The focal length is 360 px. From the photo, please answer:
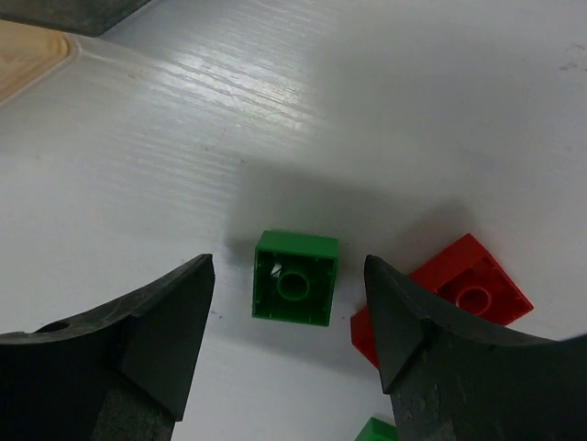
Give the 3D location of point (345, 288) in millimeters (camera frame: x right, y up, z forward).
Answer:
(20, -32, 163)

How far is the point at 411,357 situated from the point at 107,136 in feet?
0.469

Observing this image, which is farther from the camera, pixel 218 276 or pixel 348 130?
pixel 218 276

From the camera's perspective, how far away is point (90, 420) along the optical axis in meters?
0.068

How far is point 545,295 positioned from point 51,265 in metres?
0.229

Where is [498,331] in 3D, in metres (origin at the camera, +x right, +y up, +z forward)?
(0.041, -0.023, 0.074)

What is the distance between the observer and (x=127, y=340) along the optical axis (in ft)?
0.253

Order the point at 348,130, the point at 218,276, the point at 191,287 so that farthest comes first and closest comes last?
the point at 218,276 > the point at 348,130 > the point at 191,287

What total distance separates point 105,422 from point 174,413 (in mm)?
37

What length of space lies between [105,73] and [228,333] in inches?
5.00

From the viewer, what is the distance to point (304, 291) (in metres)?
0.143

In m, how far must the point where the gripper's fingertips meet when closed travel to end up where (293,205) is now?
0.025

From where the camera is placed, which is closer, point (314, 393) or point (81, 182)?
point (81, 182)

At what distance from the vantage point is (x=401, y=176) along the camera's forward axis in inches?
5.74

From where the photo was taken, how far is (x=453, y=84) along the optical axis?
0.439ft

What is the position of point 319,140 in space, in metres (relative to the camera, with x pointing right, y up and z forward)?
(0.007, 0.031, 0.144)

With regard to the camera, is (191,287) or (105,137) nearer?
(191,287)

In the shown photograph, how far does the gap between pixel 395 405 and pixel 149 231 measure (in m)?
0.123

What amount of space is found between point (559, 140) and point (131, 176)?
174mm

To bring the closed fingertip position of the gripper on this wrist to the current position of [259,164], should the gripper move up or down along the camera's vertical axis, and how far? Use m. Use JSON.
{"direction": "up", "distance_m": 0.041}

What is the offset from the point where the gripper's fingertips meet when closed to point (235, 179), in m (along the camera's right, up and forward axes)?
(-0.022, 0.035, 0.003)

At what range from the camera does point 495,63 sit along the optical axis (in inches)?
5.13

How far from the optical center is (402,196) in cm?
14.8

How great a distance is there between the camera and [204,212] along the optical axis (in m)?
0.158

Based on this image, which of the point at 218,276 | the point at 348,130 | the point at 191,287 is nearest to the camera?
the point at 191,287

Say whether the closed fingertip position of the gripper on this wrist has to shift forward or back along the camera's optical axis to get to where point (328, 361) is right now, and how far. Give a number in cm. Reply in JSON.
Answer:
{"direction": "forward", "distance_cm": 2.8}

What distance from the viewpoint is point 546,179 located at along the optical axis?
5.57 inches
